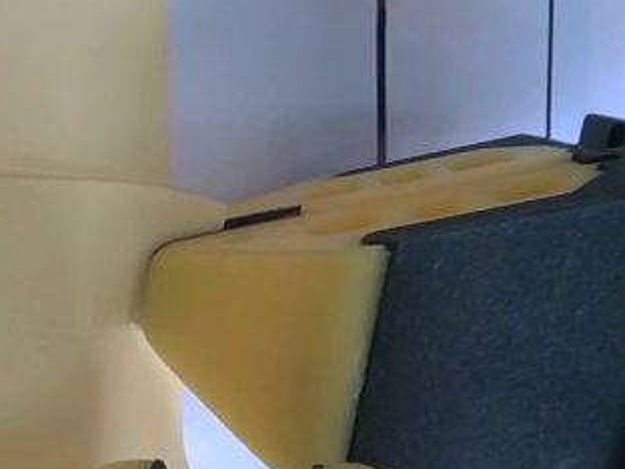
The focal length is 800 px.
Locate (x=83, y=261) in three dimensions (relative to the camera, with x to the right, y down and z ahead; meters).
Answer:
(-0.033, 0.004, 0.110)

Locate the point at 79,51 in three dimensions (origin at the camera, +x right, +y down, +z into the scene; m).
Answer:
(-0.032, -0.025, 0.107)

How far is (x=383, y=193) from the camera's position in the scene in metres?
0.122

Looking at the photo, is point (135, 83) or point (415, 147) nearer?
point (135, 83)

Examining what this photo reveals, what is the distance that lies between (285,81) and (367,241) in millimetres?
59

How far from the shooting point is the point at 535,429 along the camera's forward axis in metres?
0.098

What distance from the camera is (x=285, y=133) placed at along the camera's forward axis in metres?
0.146

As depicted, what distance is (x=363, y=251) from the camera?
0.091 metres

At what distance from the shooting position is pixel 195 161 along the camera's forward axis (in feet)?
0.417

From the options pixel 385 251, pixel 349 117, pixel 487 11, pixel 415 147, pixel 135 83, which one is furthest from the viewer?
pixel 487 11

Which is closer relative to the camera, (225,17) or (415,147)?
(225,17)

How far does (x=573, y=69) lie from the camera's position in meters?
0.270

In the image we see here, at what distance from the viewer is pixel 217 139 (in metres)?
0.131

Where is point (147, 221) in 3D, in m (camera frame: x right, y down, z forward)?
(-0.025, -0.002, 0.120)

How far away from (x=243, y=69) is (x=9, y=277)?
56 mm

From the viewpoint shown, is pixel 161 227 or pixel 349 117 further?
pixel 349 117

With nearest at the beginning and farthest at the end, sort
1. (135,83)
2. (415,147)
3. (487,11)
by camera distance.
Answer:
(135,83), (415,147), (487,11)

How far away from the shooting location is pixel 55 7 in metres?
0.103

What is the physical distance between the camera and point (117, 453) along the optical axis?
0.389ft

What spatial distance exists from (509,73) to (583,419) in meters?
0.147

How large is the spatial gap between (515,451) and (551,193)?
32 mm

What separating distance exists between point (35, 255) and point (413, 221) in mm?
50

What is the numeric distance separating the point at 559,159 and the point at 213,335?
0.058 m
